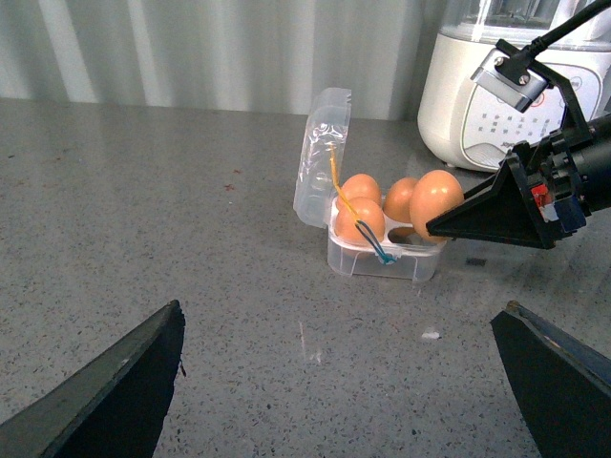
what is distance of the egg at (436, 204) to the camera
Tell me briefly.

Roughly 29.1 cm from the viewpoint.

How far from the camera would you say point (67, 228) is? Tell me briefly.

37.1 cm from the camera.

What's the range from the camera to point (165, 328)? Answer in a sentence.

Its depth is about 8.7 cm.

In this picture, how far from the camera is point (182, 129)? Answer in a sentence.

Point (182, 129) sits about 64.6 cm away.

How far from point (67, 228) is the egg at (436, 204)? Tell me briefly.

Looks like 34.4 cm.

